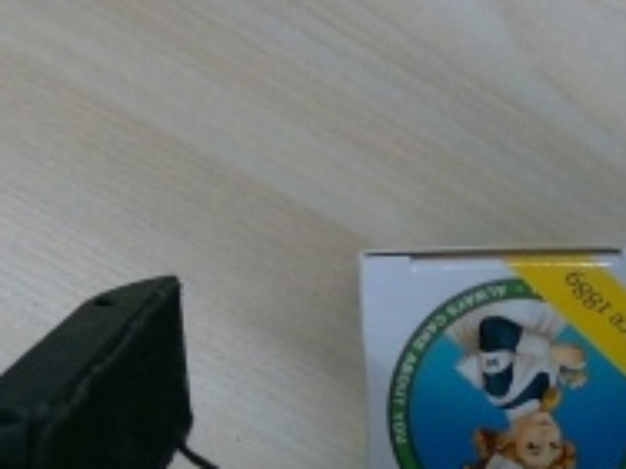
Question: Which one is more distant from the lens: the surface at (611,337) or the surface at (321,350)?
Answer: The surface at (321,350)

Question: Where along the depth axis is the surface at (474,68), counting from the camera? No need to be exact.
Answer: 17 centimetres

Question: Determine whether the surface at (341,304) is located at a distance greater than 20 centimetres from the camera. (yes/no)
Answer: No

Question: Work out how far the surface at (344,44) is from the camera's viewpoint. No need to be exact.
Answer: 17 centimetres

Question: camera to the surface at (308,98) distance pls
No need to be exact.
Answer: 17 centimetres

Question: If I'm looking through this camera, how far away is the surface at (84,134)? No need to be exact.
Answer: 18 centimetres

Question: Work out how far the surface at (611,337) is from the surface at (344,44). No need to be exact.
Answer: 10 centimetres

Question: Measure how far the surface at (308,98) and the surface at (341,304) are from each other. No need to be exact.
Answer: 5 centimetres

